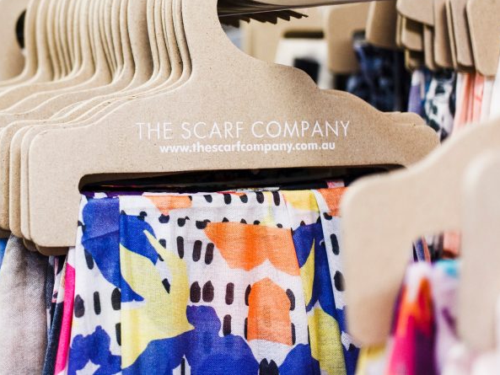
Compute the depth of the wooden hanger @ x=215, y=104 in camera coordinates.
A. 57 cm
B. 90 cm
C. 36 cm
B
